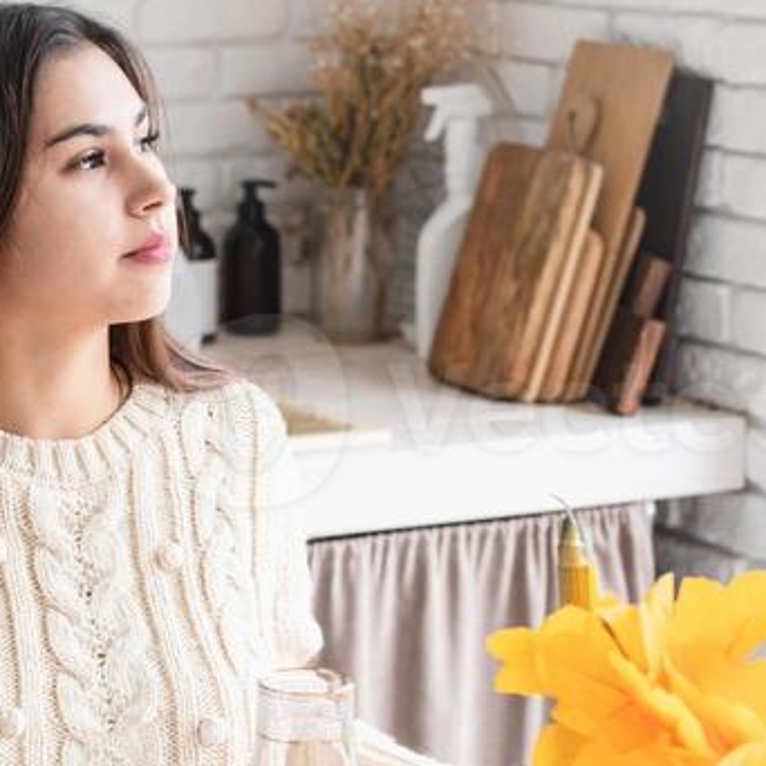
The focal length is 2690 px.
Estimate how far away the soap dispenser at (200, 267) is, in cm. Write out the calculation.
Opposite edges: (189, 187), (212, 339)
Real span: about 20.0 cm
Apparent span = sqrt((212 - 189)^2 + (339 - 187)^2) = 154 px
Depth = focal length * real span / apparent span = 2690 * 20.0 / 154 = 349.4 cm
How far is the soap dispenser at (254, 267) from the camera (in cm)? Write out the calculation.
Opposite edges: (250, 179), (250, 336)
Real span: about 21.1 cm
Apparent span = 336 - 179 = 157 px
Depth = focal length * real span / apparent span = 2690 * 21.1 / 157 = 361.5 cm
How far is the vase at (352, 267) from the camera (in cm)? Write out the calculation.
Opposite edges: (356, 189), (350, 345)
Real span: about 20.7 cm
Apparent span = sqrt((356 - 350)^2 + (345 - 189)^2) = 156 px
Depth = focal length * real span / apparent span = 2690 * 20.7 / 156 = 356.9 cm
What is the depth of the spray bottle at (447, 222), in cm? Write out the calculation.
Opposite edges: (442, 86), (428, 363)
Real span: about 35.0 cm
Apparent span = sqrt((442 - 428)^2 + (363 - 86)^2) = 277 px
Depth = focal length * real span / apparent span = 2690 * 35.0 / 277 = 339.9 cm
